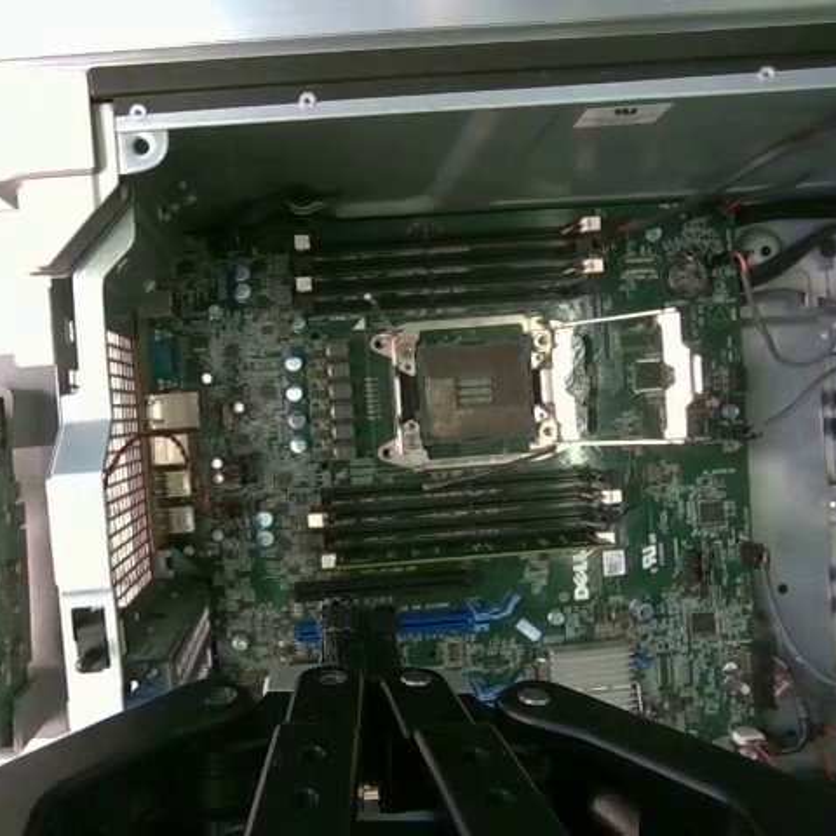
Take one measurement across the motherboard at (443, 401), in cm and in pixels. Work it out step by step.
Actual size ≈ 23.2 cm
Edge pixels: (437, 218), (452, 669)
Size in the image = √((452 − 437)² + (669 − 218)²) = 451 px
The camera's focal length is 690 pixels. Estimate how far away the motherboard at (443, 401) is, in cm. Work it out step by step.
Depth = focal length × actual size / size in the image = 690 × 23.2 / 451 = 35.5 cm
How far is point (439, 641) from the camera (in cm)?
35.5
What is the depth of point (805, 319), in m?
0.366
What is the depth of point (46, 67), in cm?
19.7
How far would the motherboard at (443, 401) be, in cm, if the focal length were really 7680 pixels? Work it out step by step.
Depth = focal length × actual size / size in the image = 7680 × 23.2 / 451 = 395.1 cm
